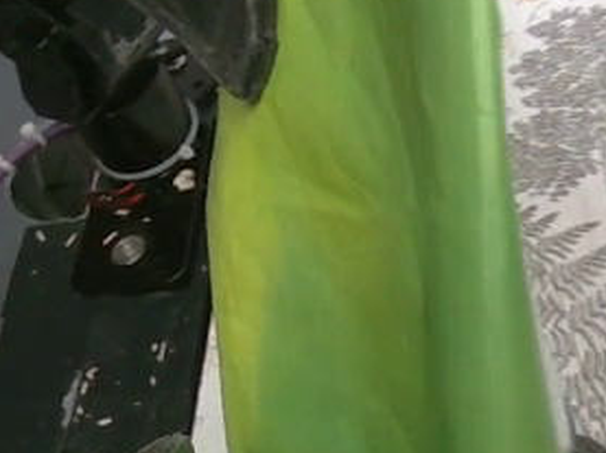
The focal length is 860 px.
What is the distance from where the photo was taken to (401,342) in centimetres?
14.0

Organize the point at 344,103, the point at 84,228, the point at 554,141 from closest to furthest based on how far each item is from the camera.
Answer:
1. the point at 344,103
2. the point at 554,141
3. the point at 84,228

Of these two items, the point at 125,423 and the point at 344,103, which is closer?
the point at 344,103

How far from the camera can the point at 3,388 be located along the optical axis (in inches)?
18.31

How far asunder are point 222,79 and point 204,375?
0.915ft

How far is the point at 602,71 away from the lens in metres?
0.478

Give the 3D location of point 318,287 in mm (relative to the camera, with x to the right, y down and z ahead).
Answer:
(3, 11, 154)

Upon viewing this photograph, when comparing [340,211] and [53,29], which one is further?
[53,29]

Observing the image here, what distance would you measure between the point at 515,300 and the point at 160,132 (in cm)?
39.5

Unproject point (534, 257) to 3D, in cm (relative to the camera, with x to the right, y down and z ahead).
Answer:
(11.4, 1.5, 41.6)

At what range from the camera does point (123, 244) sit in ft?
1.630

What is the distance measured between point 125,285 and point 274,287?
1.094ft

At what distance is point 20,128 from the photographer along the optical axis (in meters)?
0.599

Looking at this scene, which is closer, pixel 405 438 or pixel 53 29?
pixel 405 438

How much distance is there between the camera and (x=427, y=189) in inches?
5.22

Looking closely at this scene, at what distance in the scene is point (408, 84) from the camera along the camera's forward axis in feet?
0.452

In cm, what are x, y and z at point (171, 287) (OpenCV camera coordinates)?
(-7.0, 3.4, 47.2)

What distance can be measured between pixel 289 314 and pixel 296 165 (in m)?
0.027

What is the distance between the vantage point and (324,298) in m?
0.153

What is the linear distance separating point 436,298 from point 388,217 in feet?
0.068

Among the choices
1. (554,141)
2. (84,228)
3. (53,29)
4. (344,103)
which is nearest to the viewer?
(344,103)

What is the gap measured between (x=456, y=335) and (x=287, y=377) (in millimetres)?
42

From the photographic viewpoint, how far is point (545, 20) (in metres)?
0.516
